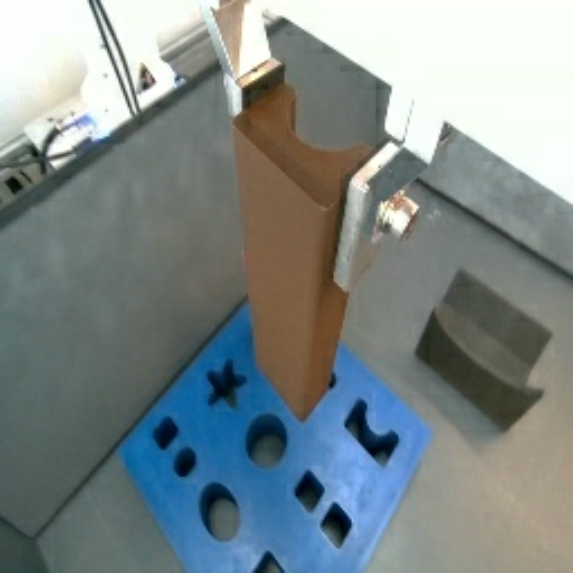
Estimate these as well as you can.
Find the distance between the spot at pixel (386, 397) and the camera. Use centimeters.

About 37.4 centimeters

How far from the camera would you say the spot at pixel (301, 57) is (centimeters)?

About 52.4 centimeters

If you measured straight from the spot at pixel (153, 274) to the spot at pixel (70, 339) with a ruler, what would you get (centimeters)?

About 10.3 centimeters

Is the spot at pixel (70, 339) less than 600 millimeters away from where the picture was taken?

Yes

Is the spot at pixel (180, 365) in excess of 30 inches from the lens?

No

